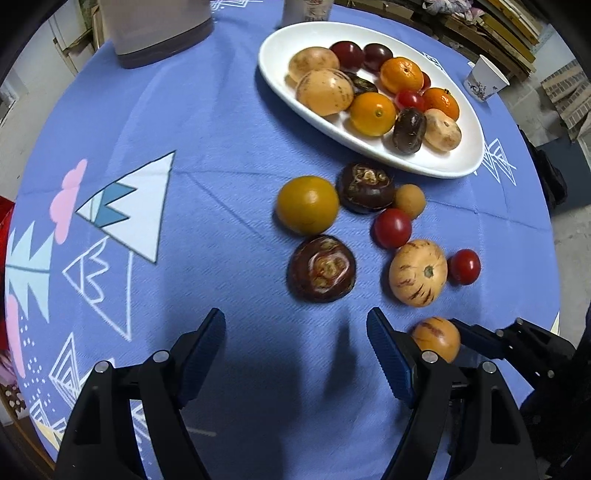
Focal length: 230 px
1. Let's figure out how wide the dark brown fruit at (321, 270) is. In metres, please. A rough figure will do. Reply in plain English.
I'd estimate 0.04 m.
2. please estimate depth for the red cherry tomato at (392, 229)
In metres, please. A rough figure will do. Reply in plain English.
Around 0.14 m.
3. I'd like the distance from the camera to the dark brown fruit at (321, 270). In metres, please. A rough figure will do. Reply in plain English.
Estimated at 0.13 m.
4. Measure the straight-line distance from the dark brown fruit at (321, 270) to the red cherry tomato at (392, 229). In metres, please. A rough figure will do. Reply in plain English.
Approximately 0.06 m.
